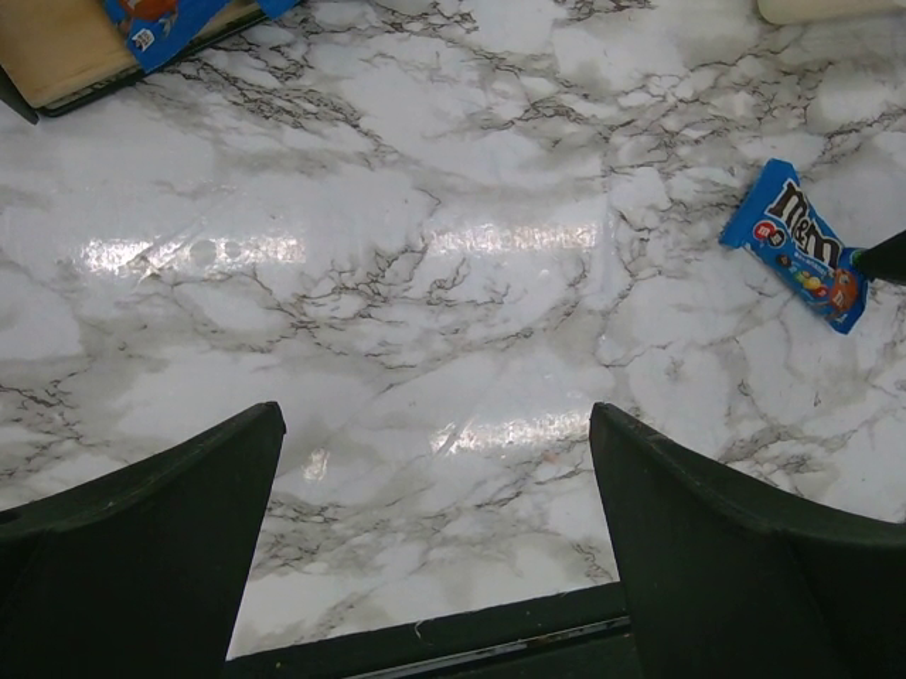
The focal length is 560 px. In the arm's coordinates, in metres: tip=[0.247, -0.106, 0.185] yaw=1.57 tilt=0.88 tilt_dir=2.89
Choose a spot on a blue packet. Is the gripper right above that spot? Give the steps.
Blue packet: at (775, 225)
Going straight down, the gripper lands at: (357, 370)
Offset right in the image ≈ 0.269 m
Offset up in the image ≈ 0.090 m
Image right, in the arm's axes = (cos(yaw), sin(yaw)) = (cos(1.57), sin(1.57)) = (0.001, 1.000)
Image up, in the arm's axes = (-sin(yaw), cos(yaw)) = (-1.000, 0.001)
Move = offset right × image right + offset up × image up = 0.269 × (0.001, 1.000) + 0.090 × (-1.000, 0.001) = (-0.090, 0.269) m
Target = tip + move = (0.247, -0.106) + (-0.090, 0.269) = (0.157, 0.163) m
Distance to move = √((-0.090)² + 0.269²) = 0.284 m
Lined up (within 0.02 m)? 0.284 ≥ 0.02, so no
